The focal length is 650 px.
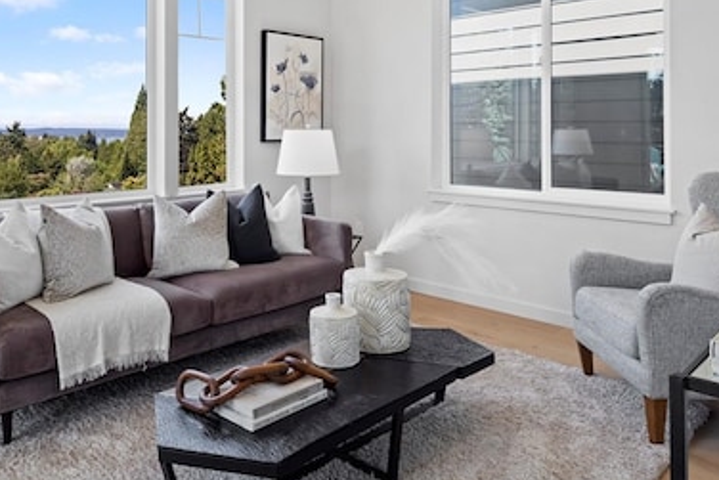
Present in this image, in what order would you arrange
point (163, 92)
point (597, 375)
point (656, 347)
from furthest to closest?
1. point (163, 92)
2. point (597, 375)
3. point (656, 347)

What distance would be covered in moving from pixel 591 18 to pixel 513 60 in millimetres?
548

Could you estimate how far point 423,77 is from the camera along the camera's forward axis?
462 cm

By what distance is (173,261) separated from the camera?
129 inches

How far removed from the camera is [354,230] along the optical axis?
203 inches

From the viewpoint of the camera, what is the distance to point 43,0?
350cm

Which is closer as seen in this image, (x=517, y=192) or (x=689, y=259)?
(x=689, y=259)

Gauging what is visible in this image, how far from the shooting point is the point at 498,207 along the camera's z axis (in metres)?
4.42

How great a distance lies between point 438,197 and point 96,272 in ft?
8.43

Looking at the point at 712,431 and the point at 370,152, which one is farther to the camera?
the point at 370,152

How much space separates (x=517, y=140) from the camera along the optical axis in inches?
174

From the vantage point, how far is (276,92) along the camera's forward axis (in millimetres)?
4690

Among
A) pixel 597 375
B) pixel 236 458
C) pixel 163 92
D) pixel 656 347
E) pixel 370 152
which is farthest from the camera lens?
pixel 370 152

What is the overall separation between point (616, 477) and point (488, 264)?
2162mm

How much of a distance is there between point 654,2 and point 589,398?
2.22 metres

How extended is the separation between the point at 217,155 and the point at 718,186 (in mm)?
2961

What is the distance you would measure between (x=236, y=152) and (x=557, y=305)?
92.5 inches

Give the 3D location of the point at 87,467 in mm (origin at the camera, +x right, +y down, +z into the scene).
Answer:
(-962, 799, 2265)

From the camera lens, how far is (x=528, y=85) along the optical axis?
170 inches

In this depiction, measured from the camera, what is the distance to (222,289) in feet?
10.1

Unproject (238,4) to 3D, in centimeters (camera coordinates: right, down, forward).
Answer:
(-87, -169, 445)

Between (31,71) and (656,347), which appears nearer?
(656,347)

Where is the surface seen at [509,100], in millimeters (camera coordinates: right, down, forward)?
(984, -941, 4433)
